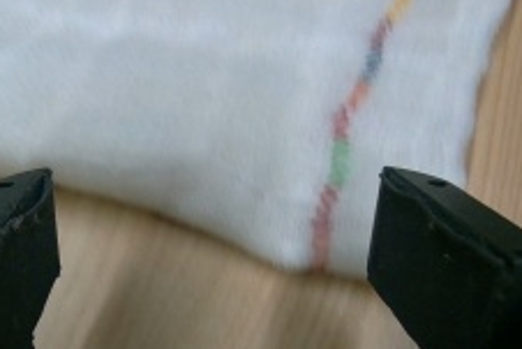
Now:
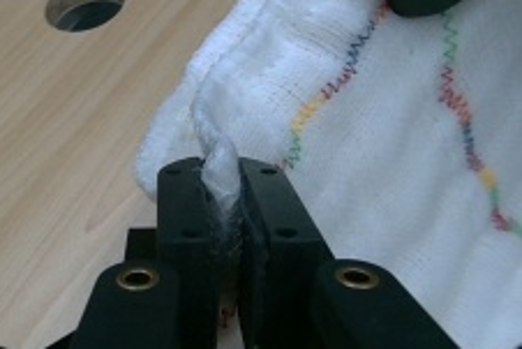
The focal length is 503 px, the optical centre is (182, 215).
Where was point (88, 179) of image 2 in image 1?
out of view
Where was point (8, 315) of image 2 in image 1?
out of view
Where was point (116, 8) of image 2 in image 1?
out of view
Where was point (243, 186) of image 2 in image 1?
on the gripper
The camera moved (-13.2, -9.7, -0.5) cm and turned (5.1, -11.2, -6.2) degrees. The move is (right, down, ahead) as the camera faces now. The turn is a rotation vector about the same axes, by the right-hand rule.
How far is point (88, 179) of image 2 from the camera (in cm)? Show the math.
In image 1: out of view, so can't triangulate
Estimated depth ~ 23.6 cm
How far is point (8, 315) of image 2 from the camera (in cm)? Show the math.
In image 1: out of view, so can't triangulate
Estimated depth ~ 20.6 cm
